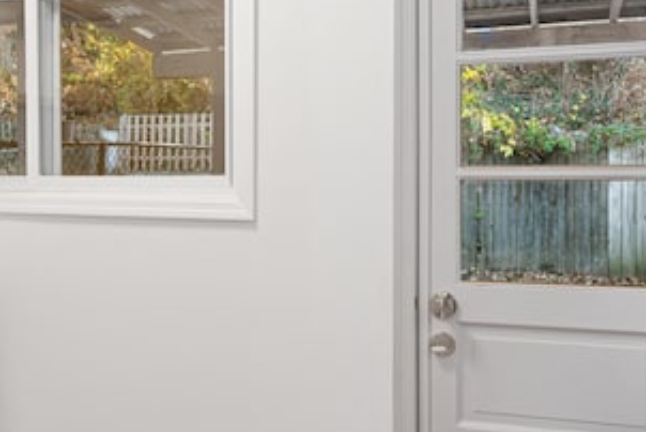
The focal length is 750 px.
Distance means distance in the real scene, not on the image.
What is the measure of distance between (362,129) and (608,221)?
27.8 inches

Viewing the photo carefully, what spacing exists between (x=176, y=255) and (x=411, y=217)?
752 mm

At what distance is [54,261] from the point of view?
8.12 feet

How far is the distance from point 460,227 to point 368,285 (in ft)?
1.01

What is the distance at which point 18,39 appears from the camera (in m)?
2.62

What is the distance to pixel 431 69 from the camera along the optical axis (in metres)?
2.15

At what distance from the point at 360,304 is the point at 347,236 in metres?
0.20

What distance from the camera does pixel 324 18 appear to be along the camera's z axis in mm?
2191

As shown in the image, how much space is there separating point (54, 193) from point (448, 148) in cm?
133

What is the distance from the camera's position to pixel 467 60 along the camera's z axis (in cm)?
213

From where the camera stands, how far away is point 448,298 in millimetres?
2162

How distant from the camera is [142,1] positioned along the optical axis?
2.48 m

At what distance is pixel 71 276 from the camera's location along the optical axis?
2462mm

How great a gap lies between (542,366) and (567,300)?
0.64 ft

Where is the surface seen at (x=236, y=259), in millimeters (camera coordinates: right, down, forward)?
(-270, 134, 2308)

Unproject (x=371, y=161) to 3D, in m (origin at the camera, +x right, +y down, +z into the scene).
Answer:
(0.13, -0.16, 2.17)

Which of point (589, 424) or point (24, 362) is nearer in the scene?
point (589, 424)

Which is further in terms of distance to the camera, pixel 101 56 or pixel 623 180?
pixel 101 56

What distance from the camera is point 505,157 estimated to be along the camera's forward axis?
6.98 ft

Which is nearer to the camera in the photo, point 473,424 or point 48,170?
point 473,424

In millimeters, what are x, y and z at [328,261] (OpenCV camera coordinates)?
(12, 135, 2229)
